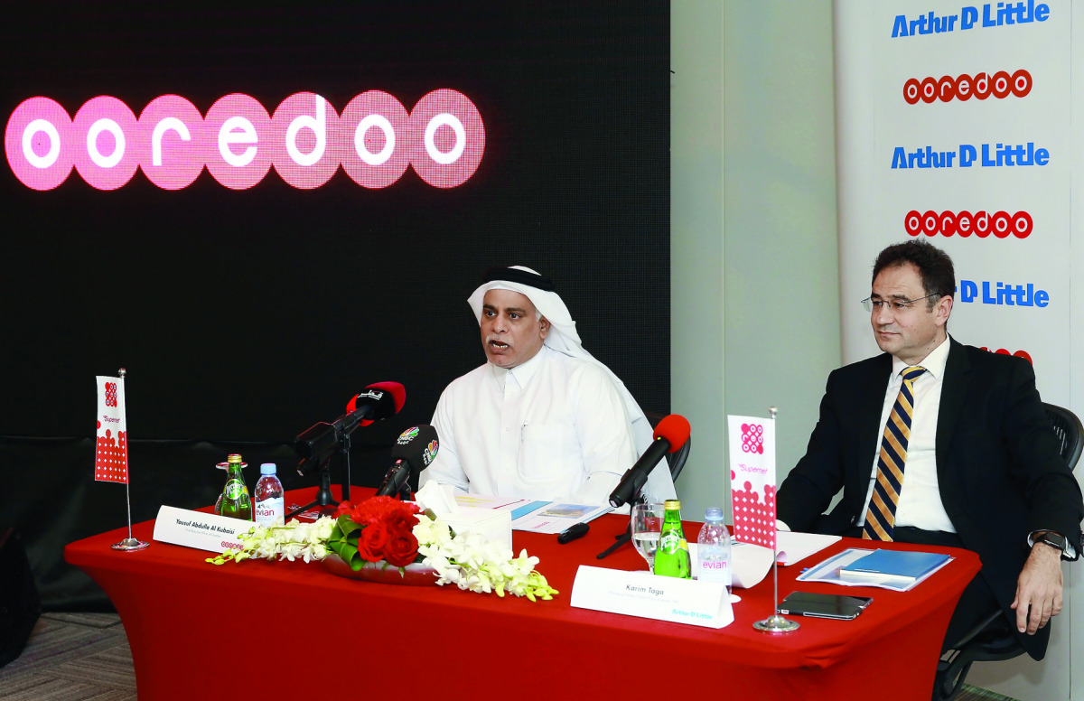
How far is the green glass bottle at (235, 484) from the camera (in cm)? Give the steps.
Edges: (234, 454), (234, 518)
Physical size: about 16.0 cm
Size in pixels = 518 - 454 = 64 px
Focal length: about 1010 px
Depth = focal length * physical size / size in pixels = 1010 * 16.0 / 64 = 252.5 cm
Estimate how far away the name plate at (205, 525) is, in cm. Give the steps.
Edges: (159, 508), (256, 525)
Physical size: about 23.0 cm
Size in pixels = sqrt((256 - 159)^2 + (525 - 508)^2) = 98 px
Depth = focal length * physical size / size in pixels = 1010 * 23.0 / 98 = 237.0 cm
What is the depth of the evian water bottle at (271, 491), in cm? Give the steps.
Edges: (267, 463), (269, 527)
Physical size: about 15.4 cm
Size in pixels = sqrt((269 - 267)^2 + (527 - 463)^2) = 64 px
Depth = focal length * physical size / size in pixels = 1010 * 15.4 / 64 = 243.0 cm
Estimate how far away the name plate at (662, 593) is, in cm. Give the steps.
Edges: (572, 584), (732, 607)
Physical size: about 28.0 cm
Size in pixels = sqrt((732 - 572)^2 + (607 - 584)^2) = 162 px
Depth = focal length * physical size / size in pixels = 1010 * 28.0 / 162 = 174.6 cm
